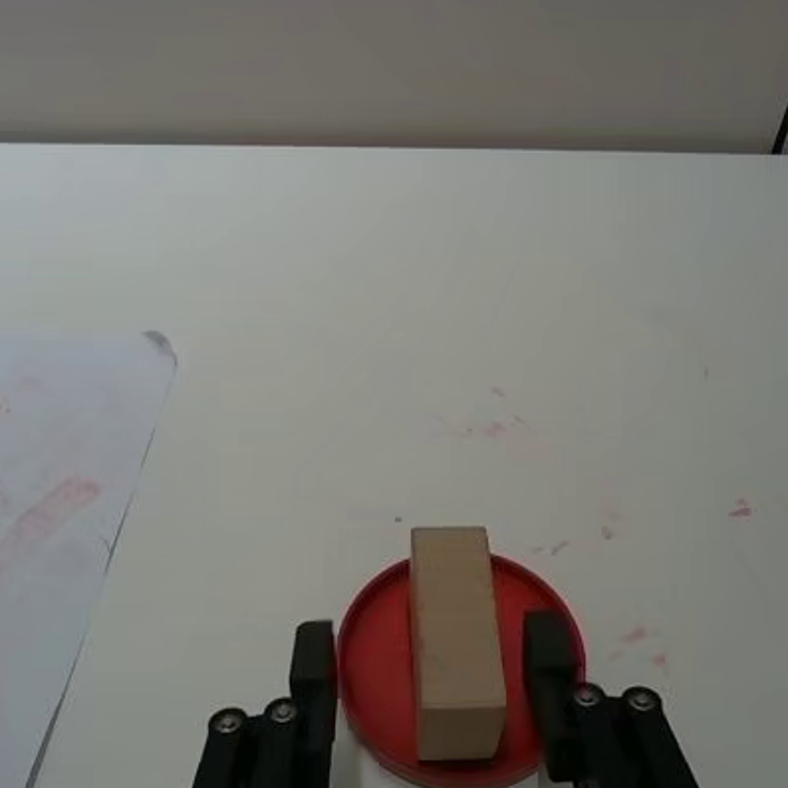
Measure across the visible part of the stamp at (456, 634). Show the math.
Actual size ~ 5.0 cm
Edge pixels: (450, 526), (464, 758)
Size in pixels = sqrt((464 - 450)**2 + (758 - 526)**2) = 232 px
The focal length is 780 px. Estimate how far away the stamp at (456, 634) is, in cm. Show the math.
Depth = focal length * actual size / size in pixels = 780 * 5.0 / 232 = 16.8 cm
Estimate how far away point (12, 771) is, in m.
0.193
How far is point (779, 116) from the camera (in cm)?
35.6
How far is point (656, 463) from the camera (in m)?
0.253
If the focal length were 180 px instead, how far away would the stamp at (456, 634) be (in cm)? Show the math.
Depth = focal length * actual size / size in pixels = 180 * 5.0 / 232 = 3.9 cm
